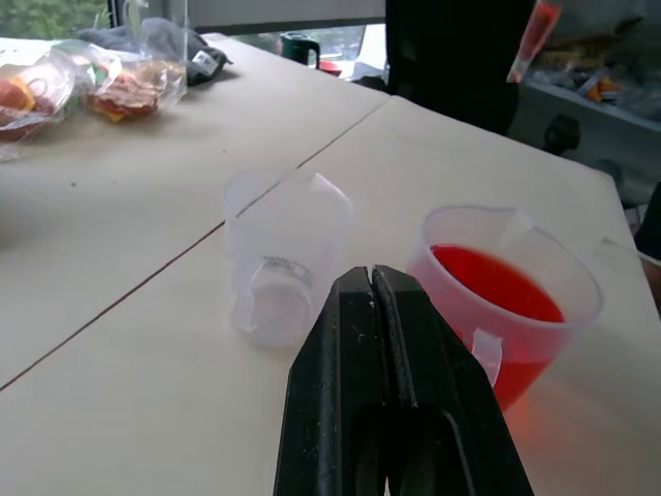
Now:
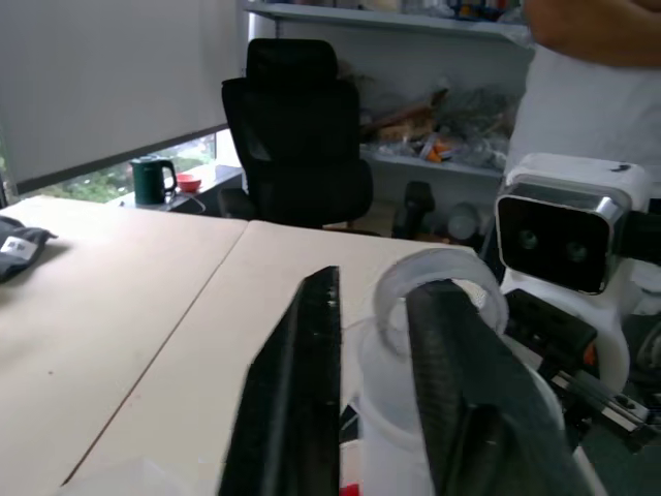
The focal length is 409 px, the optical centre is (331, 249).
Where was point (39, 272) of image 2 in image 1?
[217, 86]
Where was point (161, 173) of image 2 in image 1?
[307, 54]
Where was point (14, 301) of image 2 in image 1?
[198, 100]
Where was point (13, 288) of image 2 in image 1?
[199, 92]
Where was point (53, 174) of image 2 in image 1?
[224, 24]
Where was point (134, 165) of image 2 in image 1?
[285, 41]
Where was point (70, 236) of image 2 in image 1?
[241, 67]
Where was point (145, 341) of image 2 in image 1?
[294, 154]
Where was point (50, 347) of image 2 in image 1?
[223, 137]
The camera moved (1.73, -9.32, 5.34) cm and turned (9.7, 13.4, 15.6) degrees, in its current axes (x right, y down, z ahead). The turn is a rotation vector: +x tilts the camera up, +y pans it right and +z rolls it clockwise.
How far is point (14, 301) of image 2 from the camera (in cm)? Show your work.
Same point in image 1: (198, 100)
Lens distortion: small
Corrected for the turn = (198, 100) rotated by (-9.7, -13.4, -15.6) degrees = (60, 218)
Parallax in y = 218 - 301 = -83 px
Pixels from centre = 218 - 249 = -31 px
Depth = (focal length * move down - pixels from centre * move ahead) / parallax = (409 * (-9.32) - (-31) * 5.34) / (-83) = (-3811.88 - (-165.54)) / (-83) = -3646.34 / (-83) = 43.9 cm
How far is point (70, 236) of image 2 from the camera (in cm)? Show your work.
Same point in image 1: (241, 67)
Lens distortion: small
Corrected for the turn = (241, 67) rotated by (-9.7, -13.4, -15.6) degrees = (103, 176)
Parallax in y = 176 - 236 = -60 px
Pixels from centre = 176 - 249 = -73 px
Depth = (focal length * move down - pixels from centre * move ahead) / parallax = (409 * (-9.32) - (-73) * 5.34) / (-60) = (-3811.88 - (-389.82)) / (-60) = -3422.06 / (-60) = 57.0 cm
